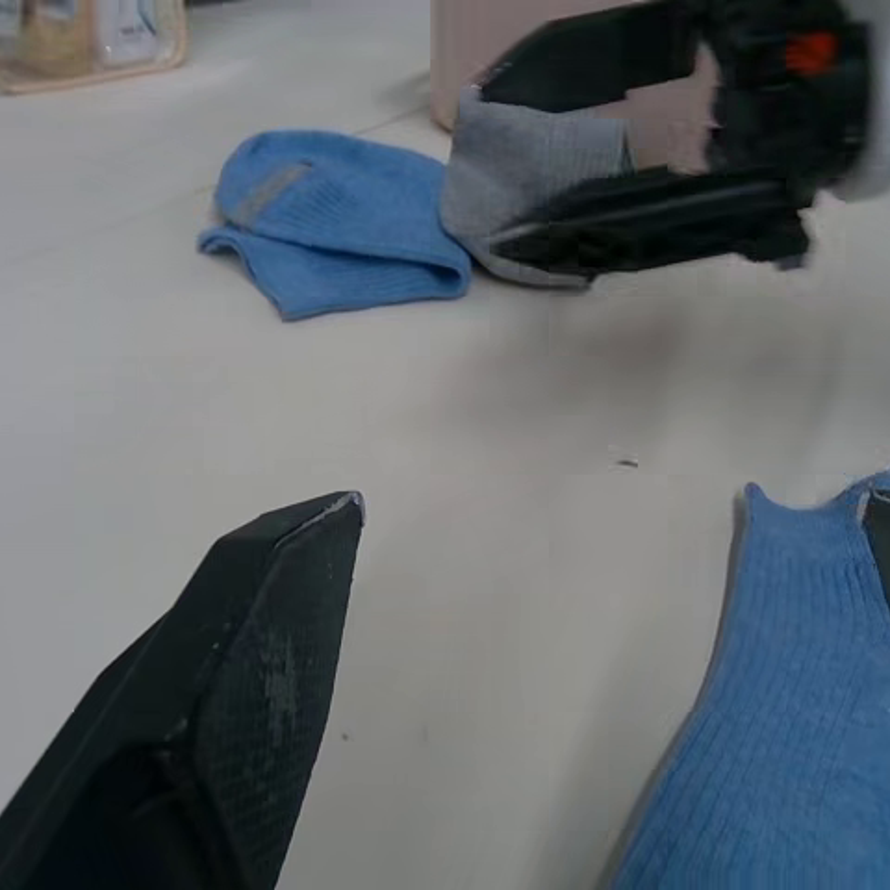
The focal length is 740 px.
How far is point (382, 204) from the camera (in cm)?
31.9
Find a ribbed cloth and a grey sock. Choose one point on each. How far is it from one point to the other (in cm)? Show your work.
Ribbed cloth: pixel (332, 227), depth ≈ 30.0 cm
Grey sock: pixel (518, 156), depth ≈ 33.4 cm
Offset in the image plane ≈ 8.6 cm
Depth offset = 33.4 - 30.0 = 3.4 cm
Distance = sqrt(offset in the image plane^2 + depth offset^2) = sqrt(8.6^2 + 3.4^2) = 9.2 cm
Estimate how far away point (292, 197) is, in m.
0.307
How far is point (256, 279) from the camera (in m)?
0.279
